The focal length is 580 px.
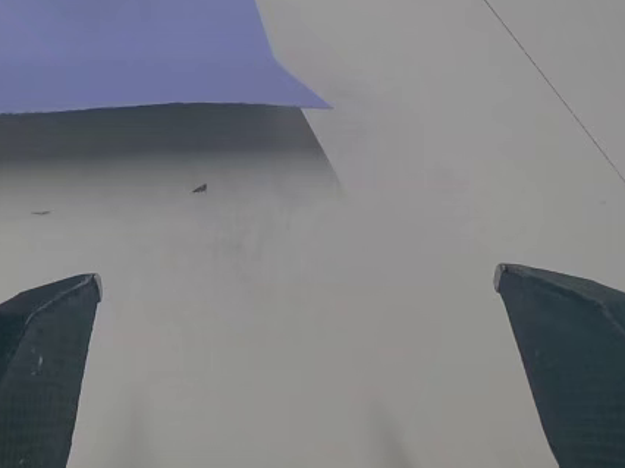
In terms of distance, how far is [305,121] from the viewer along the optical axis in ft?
0.76

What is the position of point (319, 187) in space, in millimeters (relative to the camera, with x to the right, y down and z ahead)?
(2, -17, 215)

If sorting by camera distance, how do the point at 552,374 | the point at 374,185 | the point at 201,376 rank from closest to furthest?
the point at 552,374
the point at 201,376
the point at 374,185

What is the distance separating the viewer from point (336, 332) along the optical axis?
186 millimetres

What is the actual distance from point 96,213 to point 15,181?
28mm

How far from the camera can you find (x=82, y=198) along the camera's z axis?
0.591 feet

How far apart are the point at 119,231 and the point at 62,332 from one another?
0.10 meters

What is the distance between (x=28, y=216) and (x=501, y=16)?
273 millimetres

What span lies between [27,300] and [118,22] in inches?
6.95

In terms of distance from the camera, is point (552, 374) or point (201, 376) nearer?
point (552, 374)

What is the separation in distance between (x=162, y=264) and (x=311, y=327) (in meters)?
0.05

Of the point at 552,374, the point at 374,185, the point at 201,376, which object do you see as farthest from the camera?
the point at 374,185

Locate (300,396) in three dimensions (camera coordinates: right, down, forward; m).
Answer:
(-0.004, 0.048, 0.169)

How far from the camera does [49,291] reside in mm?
84

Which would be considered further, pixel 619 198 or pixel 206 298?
pixel 619 198

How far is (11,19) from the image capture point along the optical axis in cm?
20.6

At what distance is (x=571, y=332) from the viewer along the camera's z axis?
0.278ft

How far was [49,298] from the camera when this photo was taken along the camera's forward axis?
0.08 meters

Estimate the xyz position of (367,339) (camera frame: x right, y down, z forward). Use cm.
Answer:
(1.7, 3.4, 18.8)

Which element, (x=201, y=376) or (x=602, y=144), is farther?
(x=602, y=144)

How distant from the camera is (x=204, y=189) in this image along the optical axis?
19.8cm

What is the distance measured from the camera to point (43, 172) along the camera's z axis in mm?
180
